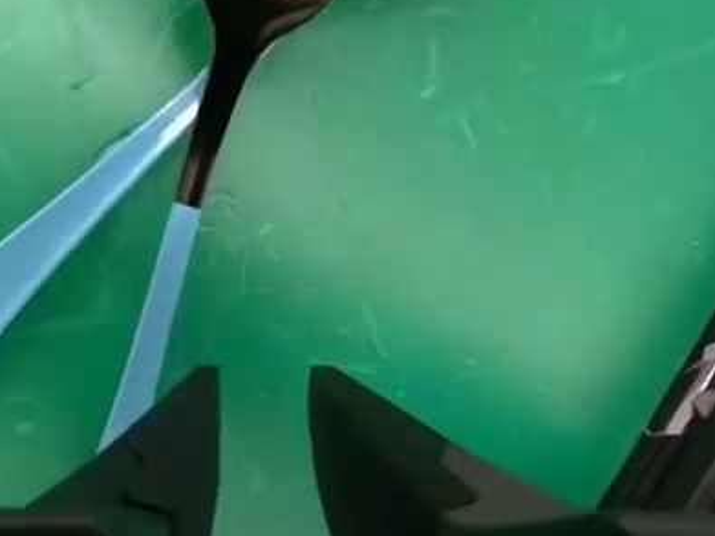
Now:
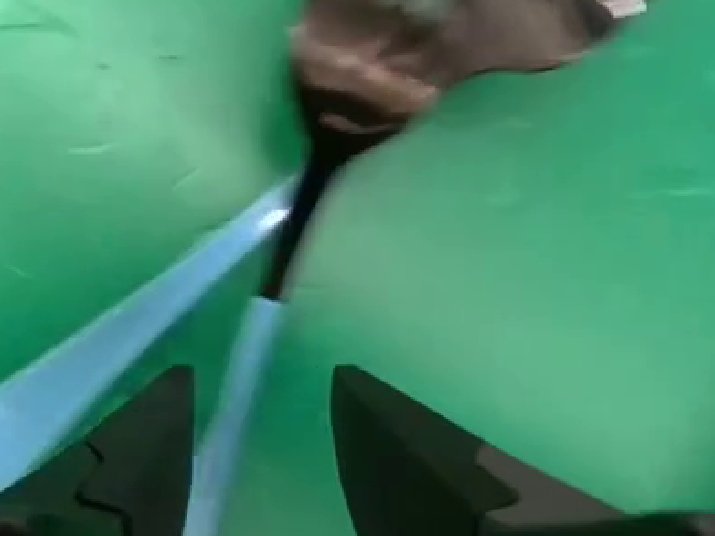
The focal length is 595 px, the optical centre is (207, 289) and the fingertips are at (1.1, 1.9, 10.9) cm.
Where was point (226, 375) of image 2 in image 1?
[150, 287]
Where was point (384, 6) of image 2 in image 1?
out of view
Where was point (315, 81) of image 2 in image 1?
out of view
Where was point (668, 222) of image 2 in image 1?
[587, 117]
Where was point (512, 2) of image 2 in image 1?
out of view
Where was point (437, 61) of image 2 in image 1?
out of view
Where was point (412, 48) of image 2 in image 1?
out of view
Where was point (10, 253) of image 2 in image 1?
out of view
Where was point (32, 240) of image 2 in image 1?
out of view
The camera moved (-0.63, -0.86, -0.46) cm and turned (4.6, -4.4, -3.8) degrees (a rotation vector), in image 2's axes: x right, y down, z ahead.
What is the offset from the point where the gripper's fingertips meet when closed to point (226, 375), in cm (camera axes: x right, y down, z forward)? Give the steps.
In image 1: (150, 287)
Lens distortion: small
Without the rotation = (150, 287) rotated by (-4.6, 4.4, 3.8) degrees = (194, 332)
Shift in y = 332 - 375 = -43 px
Pixels from centre = 332 - 289 = 43 px
Depth = (focal length * move down - pixels from centre * move ahead) / shift = (595 * (-0.86) - 43 * (-0.46)) / (-43) = (-511.7 - (-19.78)) / (-43) = -491.92 / (-43) = 11.4 cm
Right of the camera = (x - centre x) * depth / focal length = (226 - 207) * 11.4 / 595 = 0.4 cm
Down from the camera = (y - centre y) * depth / focal length = (375 - 289) * 11.4 / 595 = 1.6 cm
Offset = (right, down, depth) - fingertips = (0.4, 1.6, 11.4) - (1.1, 1.9, 10.9) = (-0.7, -0.3, 0.5) cm
If I closed now, would that point be between the fingertips? maybe
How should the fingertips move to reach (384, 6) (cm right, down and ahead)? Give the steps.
In image 1: out of view, so can't triangulate
Depth by eye ≈ 9.7 cm
Right of the camera = (x - centre x) * depth / focal length = (384 - 207) * 9.7 / 595 = 2.9 cm
Down from the camera = (y - centre y) * depth / focal length = (6 - 289) * 9.7 / 595 = -4.6 cm
Offset = (right, down, depth) - fingertips = (2.9, -4.6, 9.7) - (1.1, 1.9, 10.9) = (1.8, -6.5, -1.2) cm
If I closed now, would that point be between the fingertips? no
